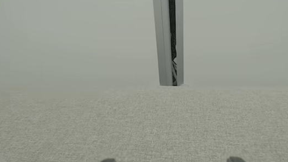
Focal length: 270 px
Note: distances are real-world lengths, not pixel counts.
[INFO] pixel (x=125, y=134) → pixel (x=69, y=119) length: 9 cm
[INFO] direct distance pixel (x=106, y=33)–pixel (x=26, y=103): 35 cm
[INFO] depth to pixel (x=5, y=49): 78 cm
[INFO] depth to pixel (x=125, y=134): 30 cm
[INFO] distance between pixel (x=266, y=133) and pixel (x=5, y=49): 72 cm
